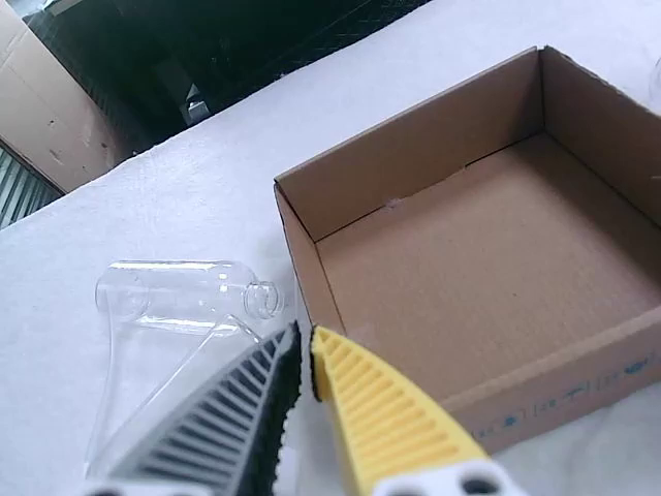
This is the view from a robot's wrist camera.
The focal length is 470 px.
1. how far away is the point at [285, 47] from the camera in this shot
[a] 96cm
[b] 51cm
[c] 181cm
[b] 51cm
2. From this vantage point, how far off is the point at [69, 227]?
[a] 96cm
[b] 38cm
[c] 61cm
[b] 38cm
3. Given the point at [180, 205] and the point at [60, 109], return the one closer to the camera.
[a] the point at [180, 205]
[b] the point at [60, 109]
[a] the point at [180, 205]
